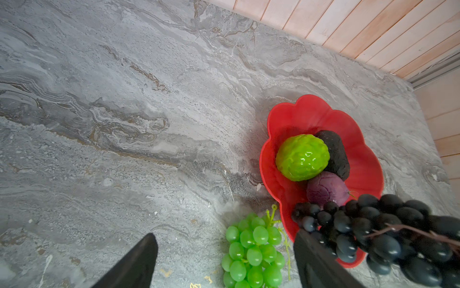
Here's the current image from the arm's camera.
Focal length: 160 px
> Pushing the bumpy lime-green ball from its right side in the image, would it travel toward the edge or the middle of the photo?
The middle.
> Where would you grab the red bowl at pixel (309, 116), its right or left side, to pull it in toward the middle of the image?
Left.
